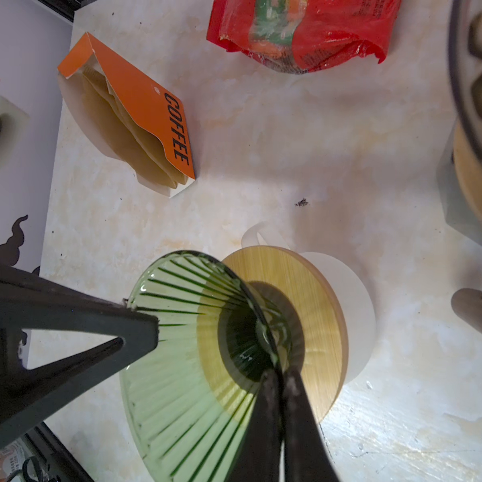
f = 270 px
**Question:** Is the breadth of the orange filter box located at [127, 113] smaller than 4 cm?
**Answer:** No.

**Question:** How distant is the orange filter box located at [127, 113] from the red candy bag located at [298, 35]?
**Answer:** ~17.9 cm.

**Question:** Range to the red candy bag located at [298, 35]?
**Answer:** ~21.9 cm.

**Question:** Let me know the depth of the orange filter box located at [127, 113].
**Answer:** ~26.9 cm.

